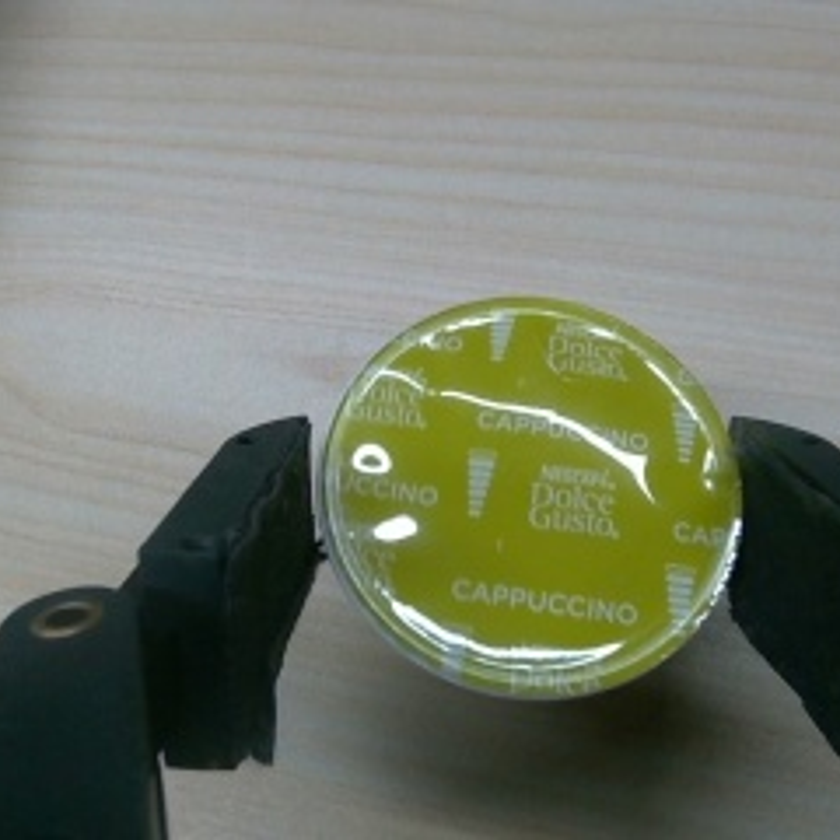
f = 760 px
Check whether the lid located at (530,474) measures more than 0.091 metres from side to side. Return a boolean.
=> false
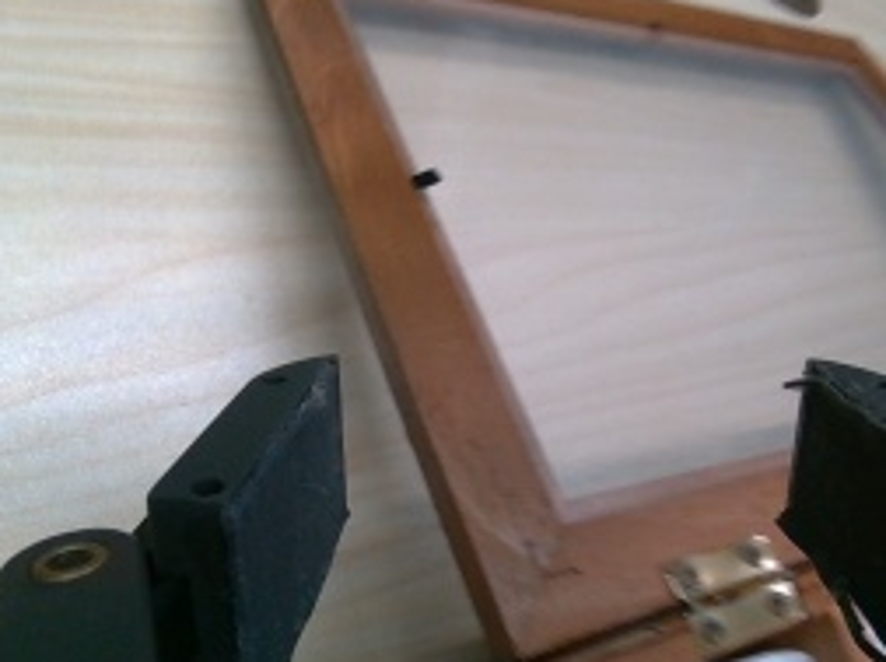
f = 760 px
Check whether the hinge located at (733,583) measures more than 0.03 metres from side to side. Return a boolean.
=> false
